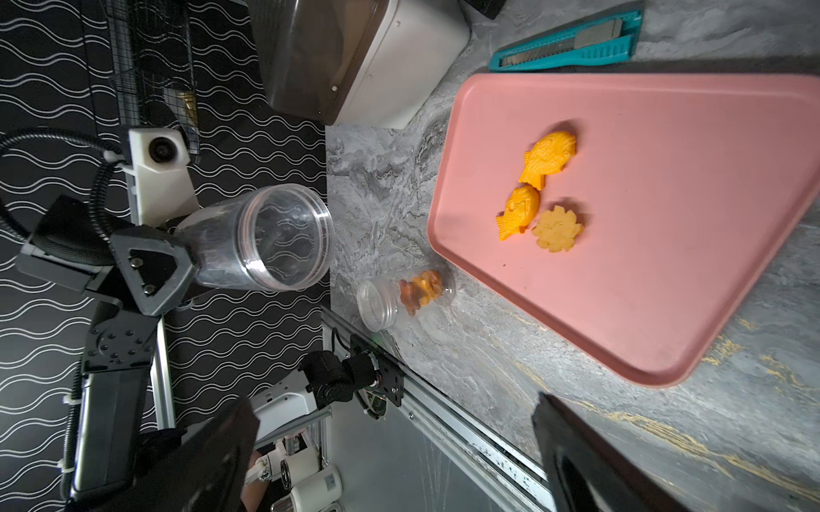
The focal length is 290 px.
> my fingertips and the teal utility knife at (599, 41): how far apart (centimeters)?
31.0
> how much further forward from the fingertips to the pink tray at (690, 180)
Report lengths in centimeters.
15.1
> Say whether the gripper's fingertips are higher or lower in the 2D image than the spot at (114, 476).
Higher.
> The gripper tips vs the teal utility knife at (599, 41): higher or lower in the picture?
Lower.
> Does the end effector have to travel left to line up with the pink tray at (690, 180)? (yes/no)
No.
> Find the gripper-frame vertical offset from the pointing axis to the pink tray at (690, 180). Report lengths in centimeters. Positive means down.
-3.7
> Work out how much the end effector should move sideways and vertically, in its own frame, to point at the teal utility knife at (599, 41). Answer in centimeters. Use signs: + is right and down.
(16.8, -12.7)
